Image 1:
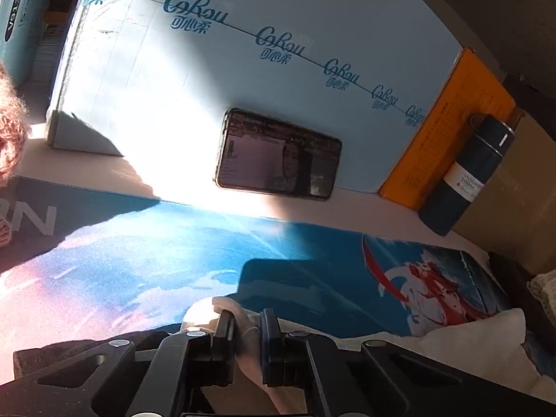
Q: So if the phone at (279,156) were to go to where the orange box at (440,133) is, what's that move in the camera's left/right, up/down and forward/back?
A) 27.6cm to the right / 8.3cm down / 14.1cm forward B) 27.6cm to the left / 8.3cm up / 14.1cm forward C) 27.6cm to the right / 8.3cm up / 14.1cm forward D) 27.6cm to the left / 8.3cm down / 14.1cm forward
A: C)
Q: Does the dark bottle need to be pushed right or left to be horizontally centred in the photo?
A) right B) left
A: B)
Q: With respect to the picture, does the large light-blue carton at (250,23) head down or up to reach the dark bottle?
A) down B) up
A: A)
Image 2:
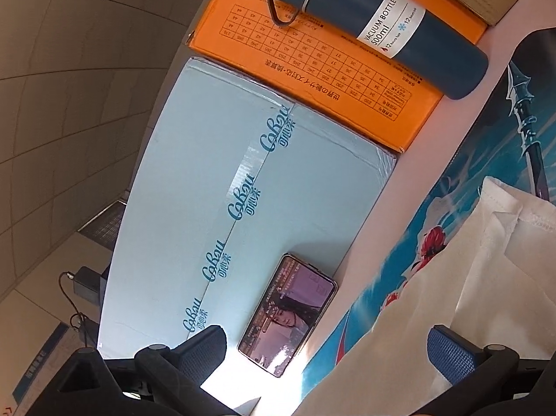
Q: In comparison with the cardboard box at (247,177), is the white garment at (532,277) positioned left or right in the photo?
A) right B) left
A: A)
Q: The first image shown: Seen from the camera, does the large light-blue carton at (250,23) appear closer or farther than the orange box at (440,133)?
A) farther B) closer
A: B)
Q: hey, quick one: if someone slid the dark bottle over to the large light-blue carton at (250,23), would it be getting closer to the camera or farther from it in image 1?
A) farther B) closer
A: B)
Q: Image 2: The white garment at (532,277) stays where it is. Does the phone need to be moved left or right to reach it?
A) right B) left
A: A)
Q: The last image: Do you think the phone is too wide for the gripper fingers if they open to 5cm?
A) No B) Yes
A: B)
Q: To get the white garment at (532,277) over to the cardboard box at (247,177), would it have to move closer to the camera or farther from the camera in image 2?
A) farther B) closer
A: A)
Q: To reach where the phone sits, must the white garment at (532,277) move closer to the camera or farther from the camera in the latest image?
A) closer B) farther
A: B)
